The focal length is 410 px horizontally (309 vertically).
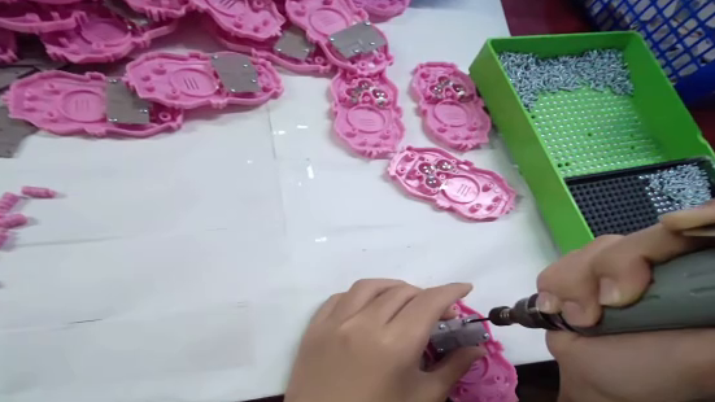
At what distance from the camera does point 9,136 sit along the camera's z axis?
0.862ft

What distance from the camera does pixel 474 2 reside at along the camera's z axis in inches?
16.32

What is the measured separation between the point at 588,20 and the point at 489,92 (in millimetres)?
173

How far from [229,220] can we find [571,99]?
300mm

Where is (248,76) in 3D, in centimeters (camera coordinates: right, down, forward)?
(-7.3, -10.4, 30.4)

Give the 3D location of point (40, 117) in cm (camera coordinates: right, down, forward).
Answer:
(-19.2, -6.3, 26.8)

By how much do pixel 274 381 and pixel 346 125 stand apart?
22.9cm

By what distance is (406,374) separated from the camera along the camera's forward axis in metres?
0.179

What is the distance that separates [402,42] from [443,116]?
9.3cm

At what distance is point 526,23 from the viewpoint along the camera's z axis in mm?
416

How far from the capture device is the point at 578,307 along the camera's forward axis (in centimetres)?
15.2

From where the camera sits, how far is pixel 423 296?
206 mm

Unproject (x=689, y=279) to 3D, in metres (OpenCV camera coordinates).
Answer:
(0.105, 0.033, 0.127)

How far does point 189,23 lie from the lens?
32.5 centimetres

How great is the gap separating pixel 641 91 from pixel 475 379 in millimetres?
338

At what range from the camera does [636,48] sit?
0.381 m

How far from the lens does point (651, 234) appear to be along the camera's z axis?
0.469 feet
